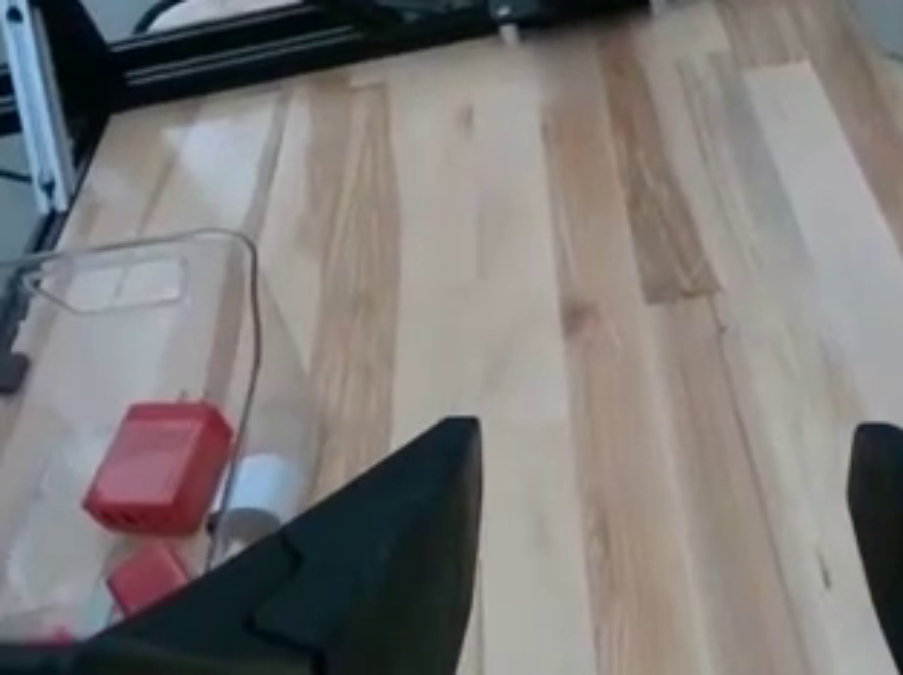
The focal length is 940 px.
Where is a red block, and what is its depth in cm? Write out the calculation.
Position in the image: (171, 442)
Edges: (133, 532), (192, 401)
Span in the image = √((192 − 133)² + (532 − 401)²) = 144 px
Real span ≈ 6.4 cm
Depth = focal length × real span ÷ span in the image = 940 × 6.4 ÷ 144 = 41.8 cm
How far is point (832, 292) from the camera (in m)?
0.463
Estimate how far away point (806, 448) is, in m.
0.407
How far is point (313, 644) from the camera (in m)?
0.059
